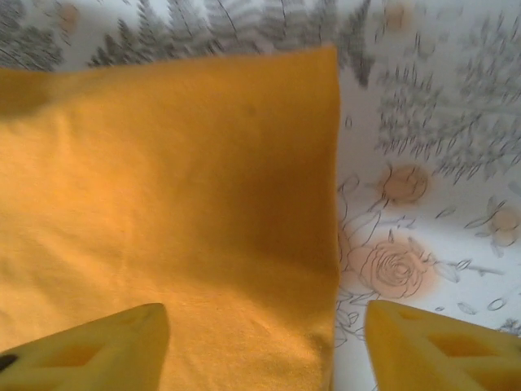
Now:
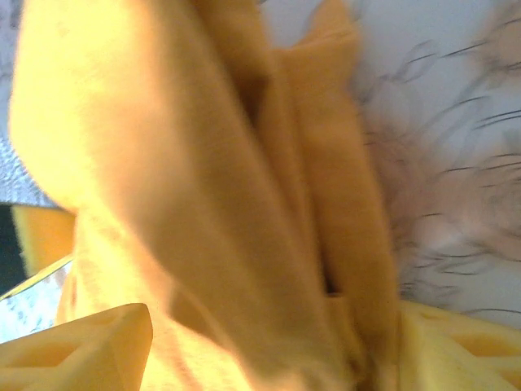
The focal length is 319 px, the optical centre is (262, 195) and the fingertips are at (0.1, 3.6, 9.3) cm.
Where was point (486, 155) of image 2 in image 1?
[379, 241]
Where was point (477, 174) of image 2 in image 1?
[373, 250]
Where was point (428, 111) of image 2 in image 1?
[353, 211]
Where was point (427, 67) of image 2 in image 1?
[354, 188]
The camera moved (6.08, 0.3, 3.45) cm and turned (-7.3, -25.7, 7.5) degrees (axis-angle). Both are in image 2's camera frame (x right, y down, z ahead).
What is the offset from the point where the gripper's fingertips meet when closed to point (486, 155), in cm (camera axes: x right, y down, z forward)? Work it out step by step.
In image 1: (379, 241)
Lens distortion: small
Corrected for the turn = (379, 241) rotated by (7.3, 25.7, -7.5) degrees = (593, 176)
Disparity in x = 593 - 486 = 107 px
Pixels from centre = 593 - 262 = 331 px
Depth = (focal length × move right - pixels from centre × move ahead) / disparity = (319 × 6.08 - 331 × 3.45) / 107 = (1939.52 - 1141.95) / 107 = 797.57 / 107 = 7.5 cm
Right of the camera = (x - centre x) × depth / focal length = (486 - 262) × 7.5 / 319 = 5.3 cm
Down from the camera = (y - centre y) × depth / focal length = (155 - 195) × 7.5 / 319 = -0.9 cm
Offset = (right, down, depth) - fingertips = (5.3, -0.9, 7.5) - (0.1, 3.6, 9.3) = (5.2, -4.5, -1.8) cm
Would the fingertips close on that exact spot? no
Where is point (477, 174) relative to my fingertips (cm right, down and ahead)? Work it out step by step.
In image 1: (373, 250)
Lens distortion: small
Corrected for the turn = (373, 250) rotated by (7.3, 25.7, -7.5) degrees = (583, 188)
Disparity in x = 583 - 477 = 106 px
Pixels from centre = 583 - 262 = 321 px
Depth = (focal length × move right - pixels from centre × move ahead) / disparity = (319 × 6.08 - 321 × 3.45) / 106 = (1939.52 - 1107.45) / 106 = 832.07 / 106 = 7.8 cm
Right of the camera = (x - centre x) × depth / focal length = (477 - 262) × 7.8 / 319 = 5.3 cm
Down from the camera = (y - centre y) × depth / focal length = (174 - 195) × 7.8 / 319 = -0.5 cm
Offset = (right, down, depth) - fingertips = (5.3, -0.5, 7.8) - (0.1, 3.6, 9.3) = (5.2, -4.1, -1.5) cm
Would the fingertips close on that exact spot? no
